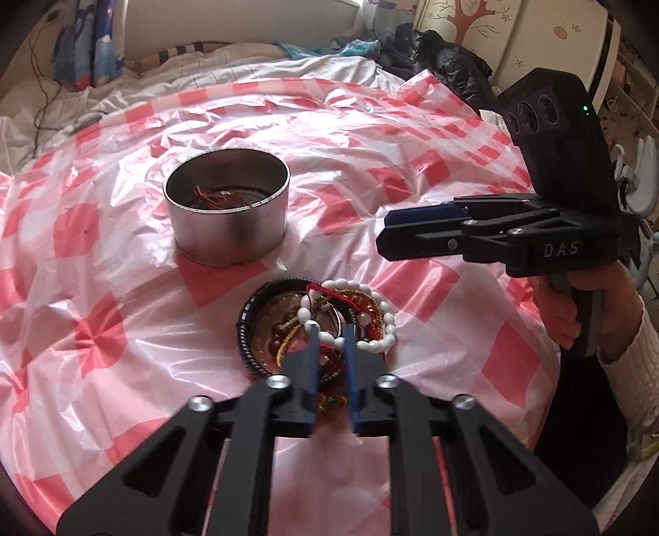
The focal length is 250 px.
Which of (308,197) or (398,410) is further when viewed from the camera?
(308,197)

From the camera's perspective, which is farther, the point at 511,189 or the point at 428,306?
the point at 511,189

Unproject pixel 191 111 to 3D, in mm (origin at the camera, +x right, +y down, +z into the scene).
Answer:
(-230, -266, 322)

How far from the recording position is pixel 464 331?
0.528 feet

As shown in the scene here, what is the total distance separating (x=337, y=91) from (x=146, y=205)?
0.573m

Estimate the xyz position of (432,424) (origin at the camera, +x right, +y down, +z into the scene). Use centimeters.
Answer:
(3.2, 4.7, 6.2)

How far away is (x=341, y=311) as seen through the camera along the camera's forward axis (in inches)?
6.20

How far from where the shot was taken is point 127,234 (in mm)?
164

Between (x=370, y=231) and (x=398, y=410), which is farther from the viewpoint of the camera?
(x=370, y=231)

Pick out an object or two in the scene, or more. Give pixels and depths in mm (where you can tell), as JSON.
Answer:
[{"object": "round metal tin", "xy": [227, 231], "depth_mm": 152}, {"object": "white bead bracelet", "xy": [387, 320]}, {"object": "black ribbed bangle", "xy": [246, 330]}]

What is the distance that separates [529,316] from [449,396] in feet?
0.402

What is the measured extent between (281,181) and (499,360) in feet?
0.724

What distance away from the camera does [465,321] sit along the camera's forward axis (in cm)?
16.6

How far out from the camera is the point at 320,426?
116mm

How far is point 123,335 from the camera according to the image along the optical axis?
124mm

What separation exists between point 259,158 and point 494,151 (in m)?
0.614

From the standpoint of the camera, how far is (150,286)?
149 millimetres

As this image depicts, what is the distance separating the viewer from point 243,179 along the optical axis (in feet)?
0.695
